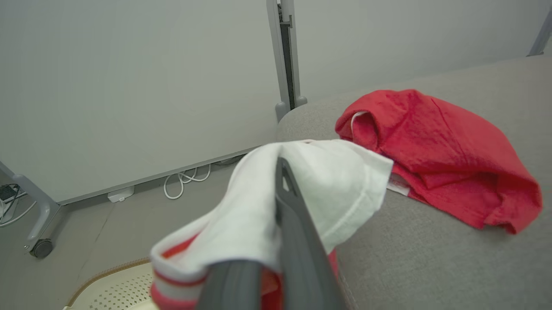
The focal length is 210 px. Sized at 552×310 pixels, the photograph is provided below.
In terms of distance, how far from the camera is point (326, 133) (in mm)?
369

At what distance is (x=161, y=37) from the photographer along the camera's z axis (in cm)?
55.6

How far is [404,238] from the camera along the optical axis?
0.682ft

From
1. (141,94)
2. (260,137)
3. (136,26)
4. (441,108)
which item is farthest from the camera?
(260,137)

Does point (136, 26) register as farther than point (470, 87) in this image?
Yes

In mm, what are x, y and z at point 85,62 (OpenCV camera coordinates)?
(-509, -247, 543)

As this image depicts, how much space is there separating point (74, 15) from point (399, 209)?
78.5cm

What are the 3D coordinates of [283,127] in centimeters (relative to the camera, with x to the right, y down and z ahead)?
(2.0, -5.9, 46.5)

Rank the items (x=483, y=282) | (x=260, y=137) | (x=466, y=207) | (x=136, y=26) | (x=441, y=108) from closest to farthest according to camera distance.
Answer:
(x=483, y=282), (x=466, y=207), (x=441, y=108), (x=136, y=26), (x=260, y=137)

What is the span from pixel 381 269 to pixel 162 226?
2.357 ft

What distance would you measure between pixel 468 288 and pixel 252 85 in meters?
0.669

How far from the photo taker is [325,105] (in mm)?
457

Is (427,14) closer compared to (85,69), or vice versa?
(85,69)

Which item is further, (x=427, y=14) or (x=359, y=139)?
(x=427, y=14)

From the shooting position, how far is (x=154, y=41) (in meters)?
0.558

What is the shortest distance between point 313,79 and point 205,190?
57.6cm

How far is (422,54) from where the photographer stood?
0.751 m

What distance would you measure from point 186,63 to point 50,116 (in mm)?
440

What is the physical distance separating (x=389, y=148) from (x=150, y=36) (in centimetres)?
63.3

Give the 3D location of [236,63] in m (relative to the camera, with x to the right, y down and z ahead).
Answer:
(-0.114, -0.276, 0.642)

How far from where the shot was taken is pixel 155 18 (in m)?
0.528

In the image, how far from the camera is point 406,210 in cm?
22.7

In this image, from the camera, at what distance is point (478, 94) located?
1.207ft
